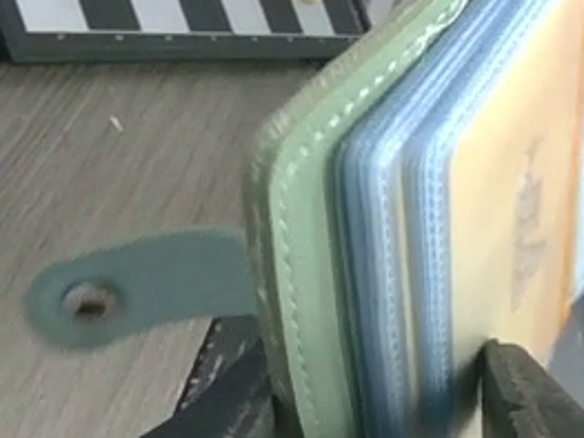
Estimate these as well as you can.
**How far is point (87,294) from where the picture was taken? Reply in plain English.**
The camera sees point (87,294) at a depth of 44.4 centimeters.

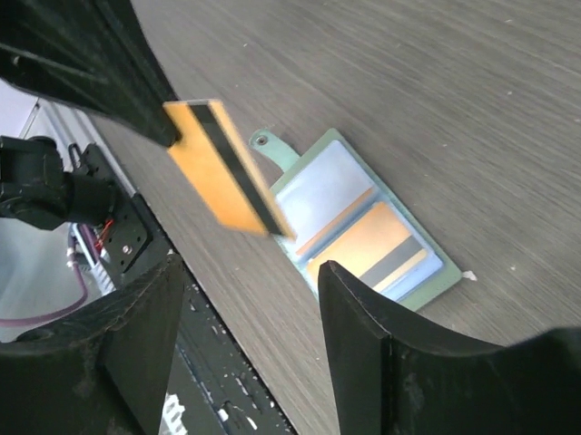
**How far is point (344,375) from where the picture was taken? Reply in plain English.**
The camera sees point (344,375) at a depth of 10.4 centimeters.

